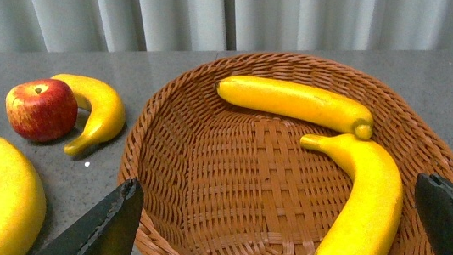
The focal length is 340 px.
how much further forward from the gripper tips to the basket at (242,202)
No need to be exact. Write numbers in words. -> fourteen centimetres
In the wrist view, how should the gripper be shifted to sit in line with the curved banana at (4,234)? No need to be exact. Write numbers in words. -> left by seventeen centimetres, down by twelve centimetres
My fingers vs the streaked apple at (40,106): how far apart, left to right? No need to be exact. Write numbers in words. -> left by twenty-two centimetres
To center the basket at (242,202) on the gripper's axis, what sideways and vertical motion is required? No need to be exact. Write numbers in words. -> left by one centimetre, down by fifteen centimetres
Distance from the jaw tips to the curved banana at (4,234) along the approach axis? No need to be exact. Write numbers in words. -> eight centimetres
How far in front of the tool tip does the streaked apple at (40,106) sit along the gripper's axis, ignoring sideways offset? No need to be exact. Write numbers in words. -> twenty-three centimetres
